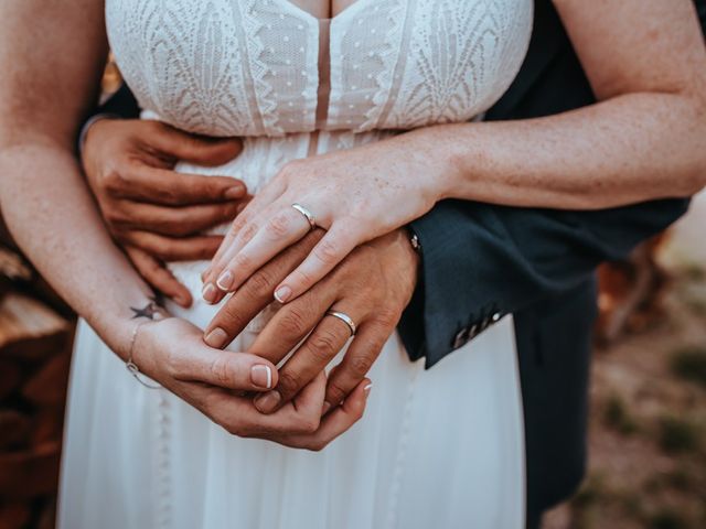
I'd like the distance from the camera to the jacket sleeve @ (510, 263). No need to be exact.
76 centimeters

